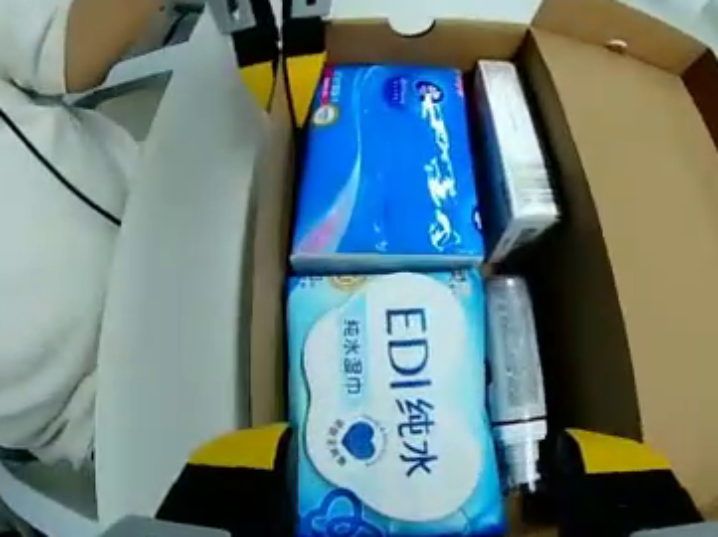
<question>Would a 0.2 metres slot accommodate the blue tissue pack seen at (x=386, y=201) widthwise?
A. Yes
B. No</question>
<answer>A</answer>
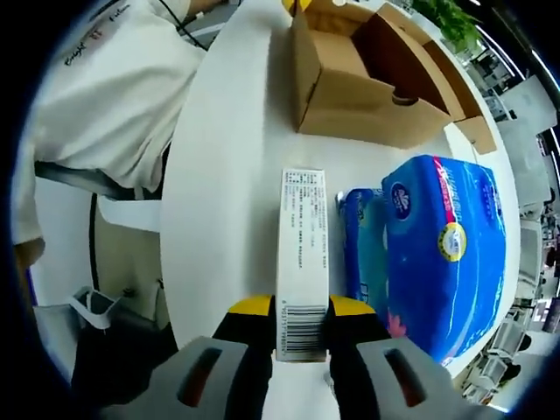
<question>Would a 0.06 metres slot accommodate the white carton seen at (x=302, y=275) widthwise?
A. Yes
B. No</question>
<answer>A</answer>
